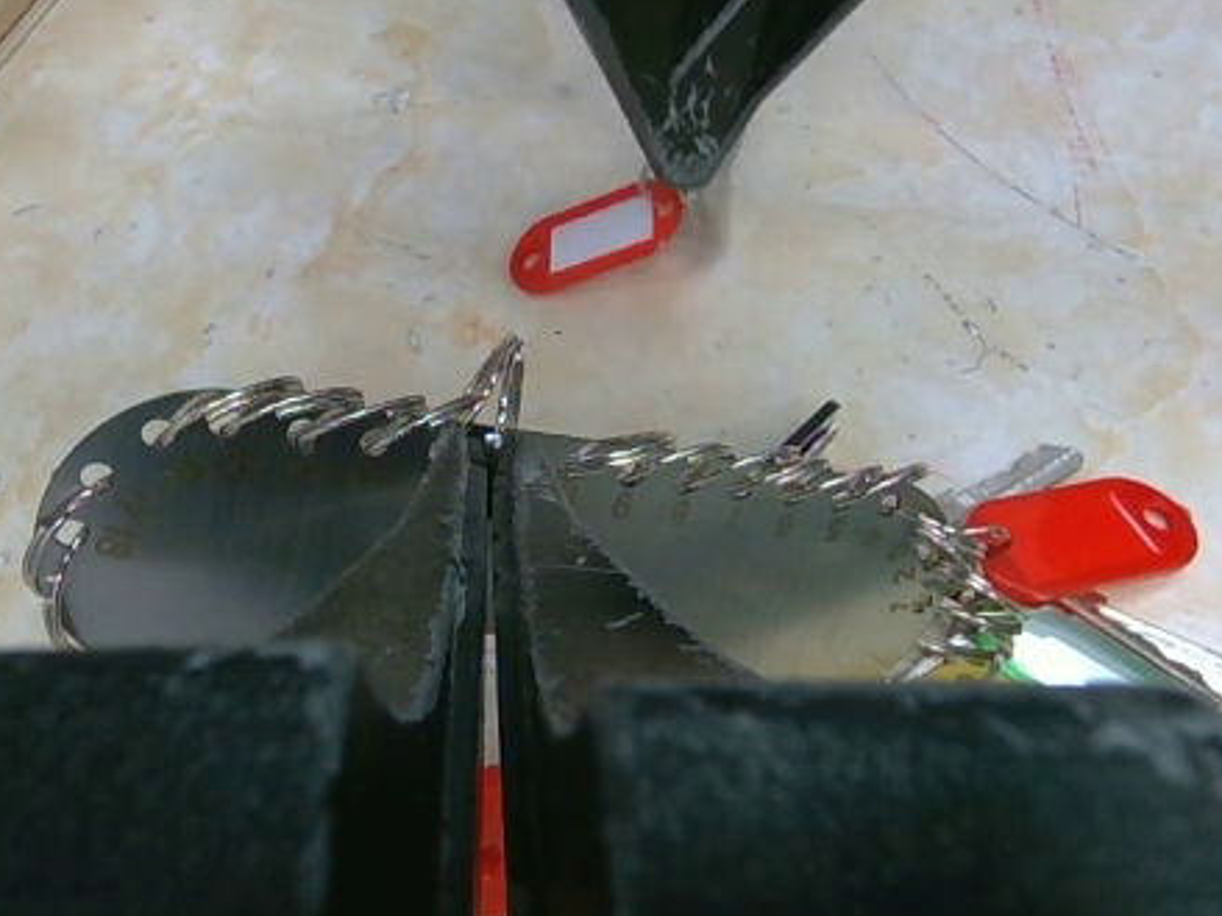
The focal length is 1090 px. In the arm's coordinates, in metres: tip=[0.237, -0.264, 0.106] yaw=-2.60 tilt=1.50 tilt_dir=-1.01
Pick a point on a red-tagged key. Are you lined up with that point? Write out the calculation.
Red-tagged key: pixel (1078, 538)
Going straight down, the gripper lands at: (605, 676)
Offset right in the picture ≈ 0.093 m
Offset up in the picture ≈ 0.017 m
Picture right, in the arm's axes = (cos(yaw), sin(yaw)) = (cos(-2.60), sin(-2.60)) = (-0.857, -0.516)
Picture up, in the arm's axes = (-sin(yaw), cos(yaw)) = (0.516, -0.857)
Move = offset right × picture right + offset up × picture up = 0.093 × (-0.857, -0.516) + 0.017 × (0.516, -0.857) = (-0.071, -0.063) m
New position = tip + move = (0.237, -0.264) + (-0.071, -0.063) = (0.166, -0.327) m
Distance to move = √((-0.071)² + (-0.063)²) = 0.095 m
Lined up (within 0.02 m)? 0.095 ≥ 0.02, so no
